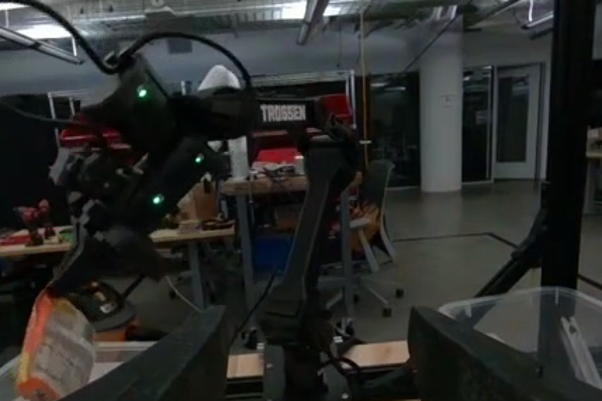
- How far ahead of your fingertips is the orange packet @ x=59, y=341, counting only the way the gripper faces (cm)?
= 27.7
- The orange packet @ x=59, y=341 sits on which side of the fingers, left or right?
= left
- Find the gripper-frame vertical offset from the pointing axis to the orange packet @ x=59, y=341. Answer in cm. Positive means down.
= 17.1
